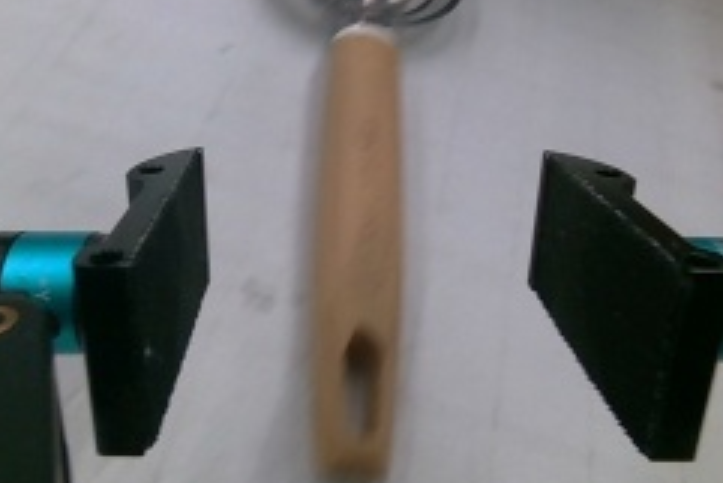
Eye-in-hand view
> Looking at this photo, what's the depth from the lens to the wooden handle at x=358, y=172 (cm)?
17.0
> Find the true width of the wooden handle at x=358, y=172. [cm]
2.1
